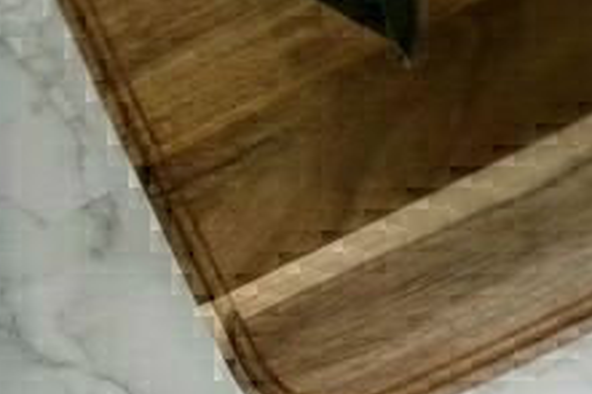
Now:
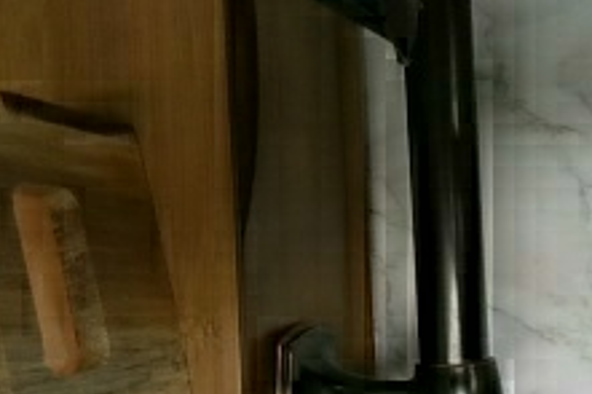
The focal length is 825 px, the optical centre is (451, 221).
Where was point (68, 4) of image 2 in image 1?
out of view
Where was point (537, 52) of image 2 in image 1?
[41, 306]
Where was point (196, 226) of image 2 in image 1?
out of view
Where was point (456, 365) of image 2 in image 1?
out of view
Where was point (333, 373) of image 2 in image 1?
out of view
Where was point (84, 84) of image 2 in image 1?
out of view
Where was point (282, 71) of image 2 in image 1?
out of view
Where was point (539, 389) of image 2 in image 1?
out of view
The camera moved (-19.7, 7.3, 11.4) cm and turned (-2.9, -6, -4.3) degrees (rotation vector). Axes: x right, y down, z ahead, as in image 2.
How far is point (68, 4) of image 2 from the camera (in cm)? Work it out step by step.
Match in image 1: out of view, so can't triangulate
Depth by eye ≈ 21.8 cm
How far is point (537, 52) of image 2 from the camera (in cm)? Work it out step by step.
Match in image 1: (41, 306)
Lens distortion: small
Without the rotation = (41, 306) rotated by (2.9, 6, 4.3) degrees = (141, 235)
Shift in x = 141 - 537 = -396 px
Pixels from centre = 141 - 451 = -310 px
Depth = (focal length · move right - pixels from centre · move ahead) / shift = (825 · (-19.7) - (-310) · 11.4) / (-396) = (-16252.5 - (-3534)) / (-396) = -12718.5 / (-396) = 32.1 cm
